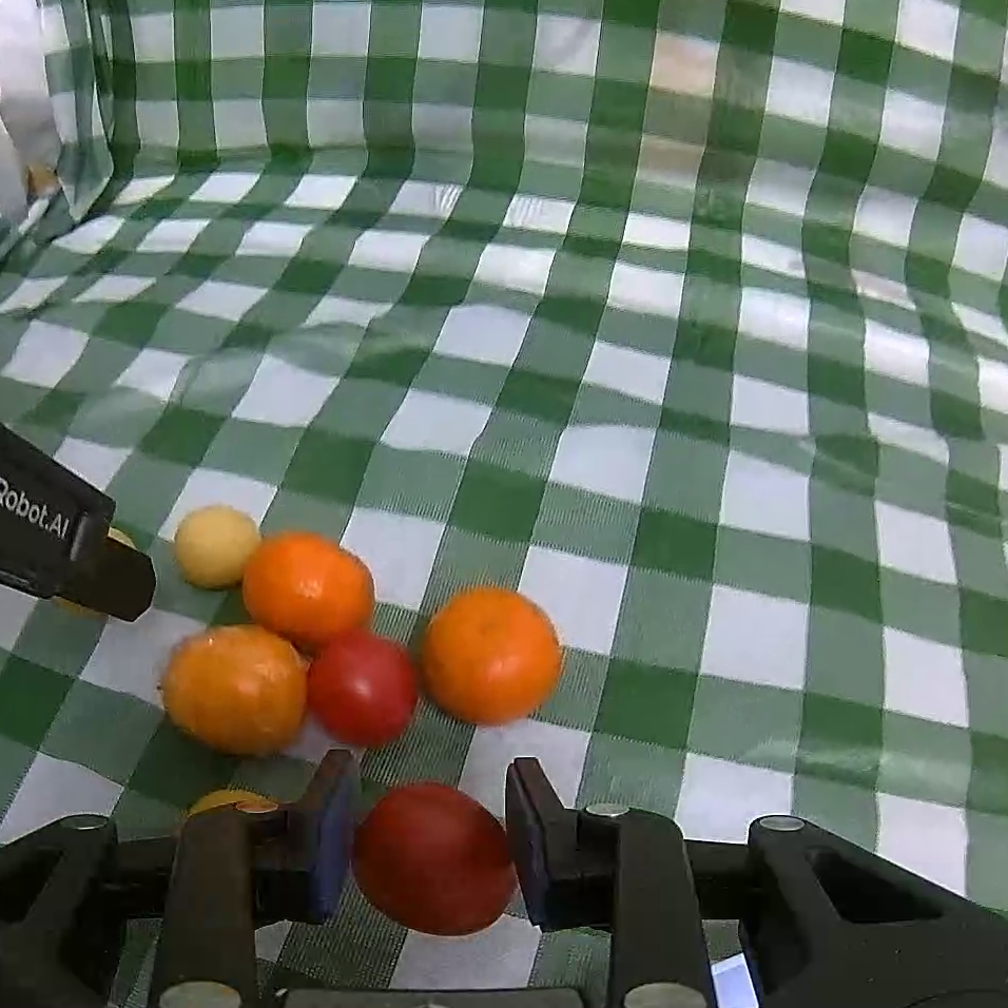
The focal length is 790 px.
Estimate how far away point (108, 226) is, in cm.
39.5
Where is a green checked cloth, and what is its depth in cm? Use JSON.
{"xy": [789, 284], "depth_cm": 33.3}
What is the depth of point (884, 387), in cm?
30.1
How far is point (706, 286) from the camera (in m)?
0.331
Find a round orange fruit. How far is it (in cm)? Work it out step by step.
Pixel: (232, 689)
Opposite edges: (160, 690), (305, 690)
Size in pixels = 305 - 160 = 145 px
Real size: about 4.0 cm
Distance = focal length * real size / size in pixels = 790 * 4.0 / 145 = 21.8 cm
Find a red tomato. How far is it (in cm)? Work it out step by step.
Pixel: (362, 683)
Opposite edges: (309, 670), (414, 708)
Size in pixels = sqrt((414 - 309)^2 + (708 - 670)^2) = 112 px
Real size: about 3.1 cm
Distance = focal length * real size / size in pixels = 790 * 3.1 / 112 = 21.9 cm
